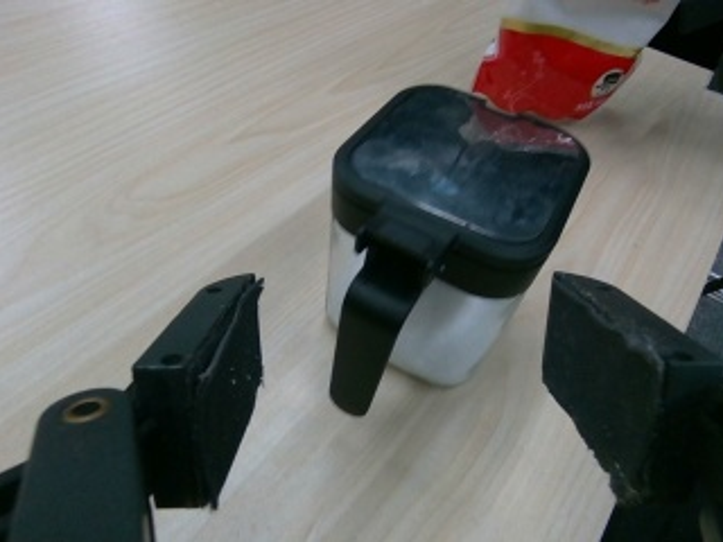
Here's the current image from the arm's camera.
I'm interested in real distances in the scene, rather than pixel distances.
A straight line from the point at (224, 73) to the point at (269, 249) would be 16.6 cm long.
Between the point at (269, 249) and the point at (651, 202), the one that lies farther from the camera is the point at (651, 202).
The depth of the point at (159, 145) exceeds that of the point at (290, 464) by 10.4 cm.
